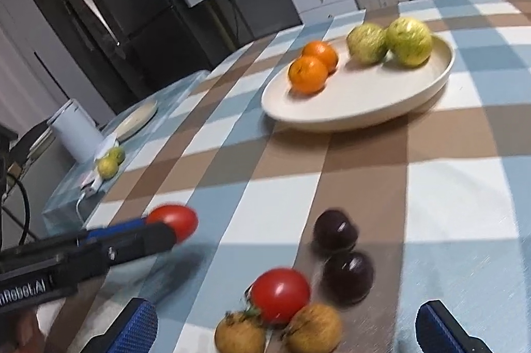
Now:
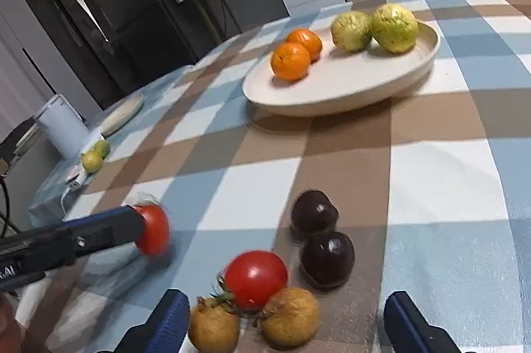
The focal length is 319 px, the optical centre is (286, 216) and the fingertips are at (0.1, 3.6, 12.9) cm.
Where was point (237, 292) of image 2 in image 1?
[264, 308]
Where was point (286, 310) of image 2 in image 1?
[311, 326]
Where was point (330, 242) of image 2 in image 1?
[352, 261]
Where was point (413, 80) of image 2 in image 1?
[429, 96]
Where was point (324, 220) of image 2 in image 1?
[345, 238]
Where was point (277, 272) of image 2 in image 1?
[301, 288]
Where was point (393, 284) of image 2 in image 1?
[410, 299]
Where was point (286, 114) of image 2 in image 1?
[304, 129]
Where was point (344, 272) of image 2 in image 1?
[364, 288]
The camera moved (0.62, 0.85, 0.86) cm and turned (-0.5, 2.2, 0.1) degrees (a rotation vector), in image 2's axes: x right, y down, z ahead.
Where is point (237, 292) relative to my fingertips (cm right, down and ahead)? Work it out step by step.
In image 1: (264, 308)
Lens distortion: small
With the camera's turn undone = (264, 308) rotated by (0.5, -2.2, -0.1) degrees = (252, 305)
Parallax in x = 252 − 237 = 15 px
Pixels from centre = 252 − 286 = -34 px
Depth = (focal length × move right − pixels from centre × move ahead) ÷ parallax = (319 × 0.62 − (-34) × 0.86) ÷ 15 = (197.78 − (-29.24)) ÷ 15 = 227.02 ÷ 15 = 15.1 cm
Right of the camera = (x − centre x) × depth ÷ focal length = (237 − 286) × 15.1 ÷ 319 = -2.3 cm
Down from the camera = (y − centre y) × depth ÷ focal length = (292 − 216) × 15.1 ÷ 319 = 3.6 cm
From the fingertips = (right, down, depth) − fingertips = (-2.3, 3.6, 15.1) − (0.1, 3.6, 12.9) = (-2.4, 0.0, 2.2) cm
If I closed now, would that point be between the fingertips? no
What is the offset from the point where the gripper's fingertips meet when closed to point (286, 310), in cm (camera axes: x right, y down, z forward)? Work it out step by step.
In image 1: (311, 326)
Lens distortion: too large to triangulate
Depth by eye ≈ 13.3 cm
Right of the camera ≈ 0.0 cm
Down from the camera ≈ 4.1 cm
From the fingertips = (right, down, depth) − fingertips = (0.0, 4.1, 13.3) − (0.1, 3.6, 12.9) = (-0.1, 0.5, 0.4) cm
If I closed now, would that point be between the fingertips? yes
